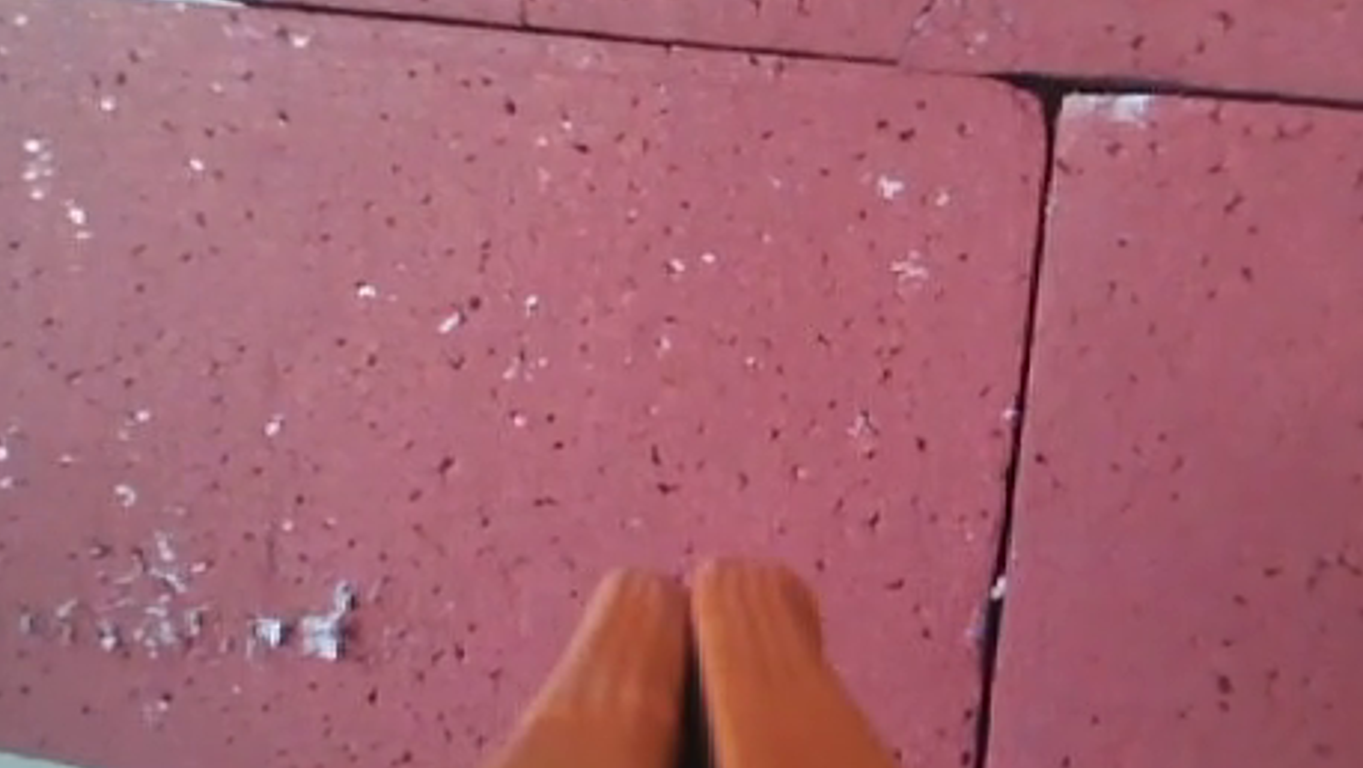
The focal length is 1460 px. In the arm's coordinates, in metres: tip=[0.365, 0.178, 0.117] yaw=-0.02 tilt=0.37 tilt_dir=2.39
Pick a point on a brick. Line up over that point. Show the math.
Brick: at (1325, 706)
Where the gripper would land: (858, 453)
Error right in the image: about 0.061 m
Error up in the image: about -0.028 m
Image right, in the arm's axes = (cos(yaw), sin(yaw)) = (cos(-0.02), sin(-0.02)) = (1.000, -0.020)
Image up, in the arm's axes = (-sin(yaw), cos(yaw)) = (0.020, 1.000)
Move = error right * image right + error up * image up = 0.061 * (1.000, -0.020) + (-0.028) * (0.020, 1.000) = (0.060, -0.029) m
New position = tip + move = (0.365, 0.178) + (0.060, -0.029) = (0.425, 0.149) m
Length of the move = sqrt(0.060^2 + (-0.029)^2) = 0.067 m
Lined up before moving (within 0.02 m)? 0.067 >= 0.02, so no
